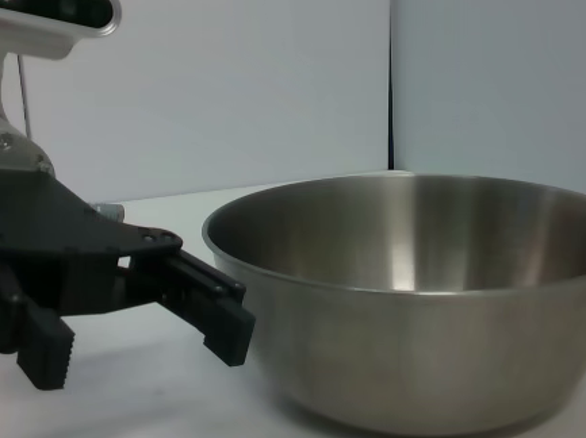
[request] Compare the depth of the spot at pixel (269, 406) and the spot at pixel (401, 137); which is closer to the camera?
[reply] spot at pixel (269, 406)
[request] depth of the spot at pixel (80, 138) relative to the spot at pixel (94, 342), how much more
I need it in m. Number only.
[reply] 0.330
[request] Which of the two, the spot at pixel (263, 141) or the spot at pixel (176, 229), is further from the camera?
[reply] spot at pixel (263, 141)
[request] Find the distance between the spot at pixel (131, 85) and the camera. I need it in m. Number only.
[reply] 0.848
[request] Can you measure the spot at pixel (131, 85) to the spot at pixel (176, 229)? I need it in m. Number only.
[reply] 0.180
